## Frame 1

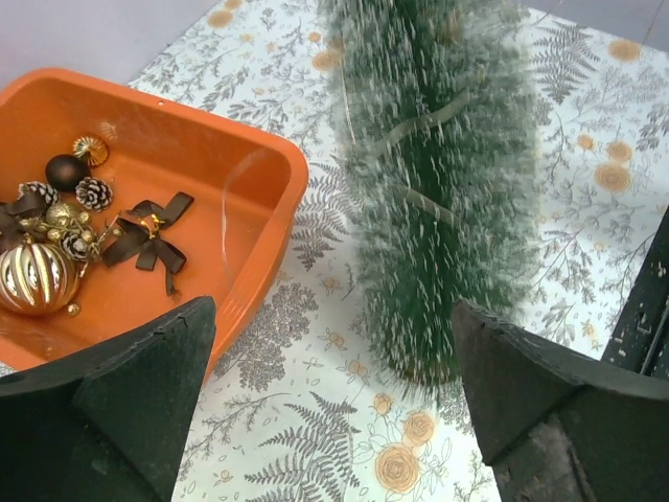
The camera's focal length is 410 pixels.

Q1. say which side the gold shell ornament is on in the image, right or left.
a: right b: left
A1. b: left

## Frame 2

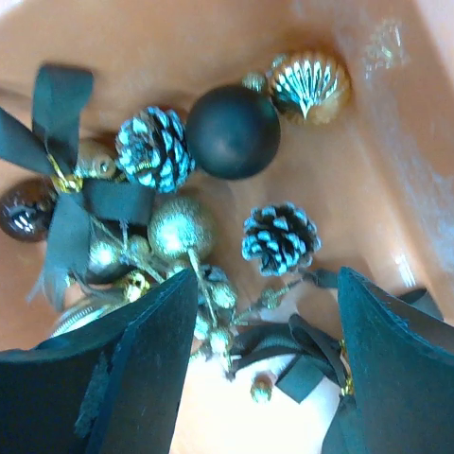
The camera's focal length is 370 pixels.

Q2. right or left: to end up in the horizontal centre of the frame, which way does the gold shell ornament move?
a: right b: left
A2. b: left

